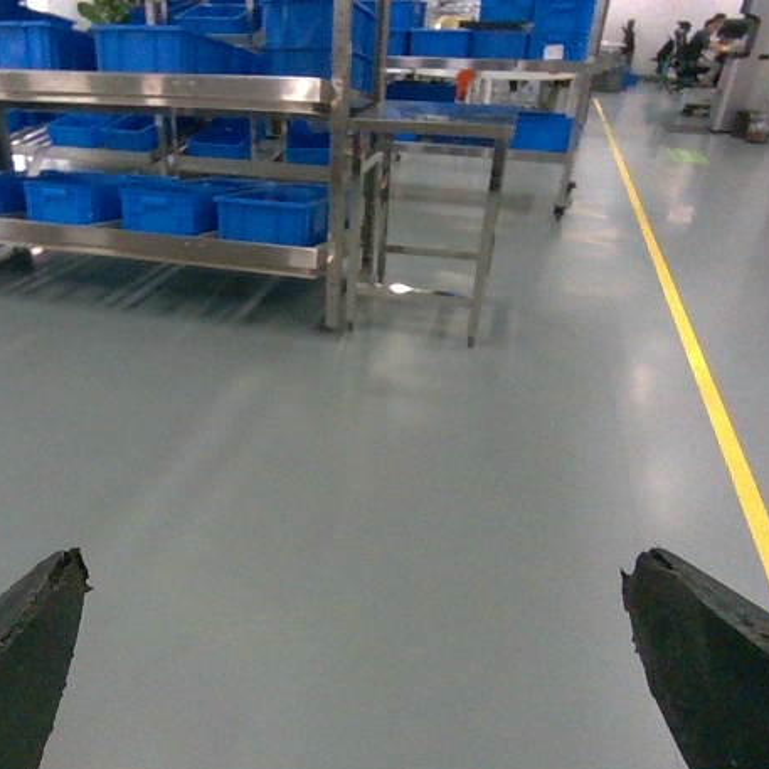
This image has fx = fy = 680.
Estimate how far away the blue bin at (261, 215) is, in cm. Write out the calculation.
Physical span ≈ 38.7 cm
Opposite edges: (219, 215), (327, 215)
Span in pixels = 327 − 219 = 108 px
Distance = focal length × physical span ÷ span in pixels = 680 × 38.7 ÷ 108 = 243.7 cm
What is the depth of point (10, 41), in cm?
237.2
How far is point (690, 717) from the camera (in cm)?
8.6
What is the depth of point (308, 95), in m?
2.071
